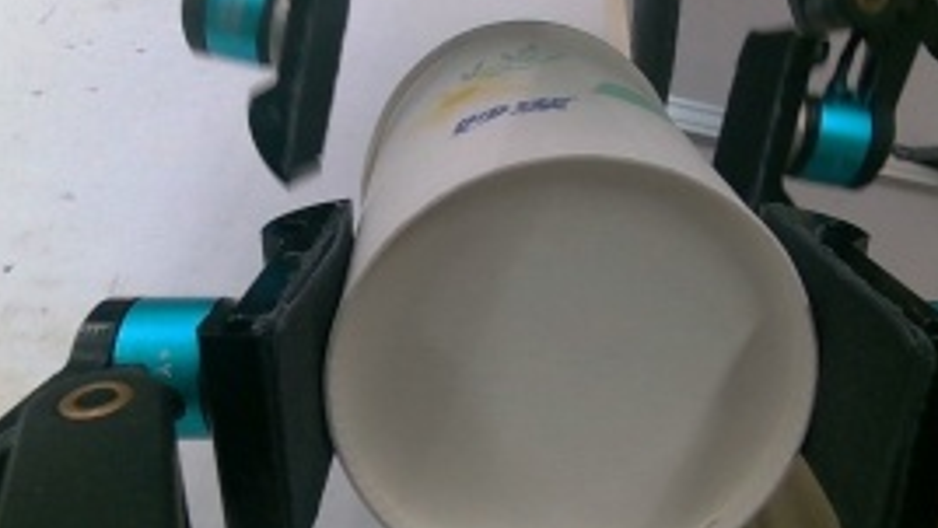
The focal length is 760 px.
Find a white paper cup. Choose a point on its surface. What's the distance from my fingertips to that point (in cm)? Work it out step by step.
Where the fingertips would meet: at (556, 293), depth: about 11.2 cm
White paper cup: at (572, 358), depth: about 8.4 cm
Forward = object depth - fingertip depth = 8.4 - 11.2 = -2.8 cm
Right of the fingertips: about -0.1 cm
Down from the fingertips: about 0.5 cm
Distance = sqrt(forward^2 + right^2 + down^2) = sqrt((-2.8)^2 + (-0.1)^2 + 0.5^2) = 2.8 cm
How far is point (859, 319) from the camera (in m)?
0.082
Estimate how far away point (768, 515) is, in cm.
32.8
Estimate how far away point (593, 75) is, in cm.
10.2
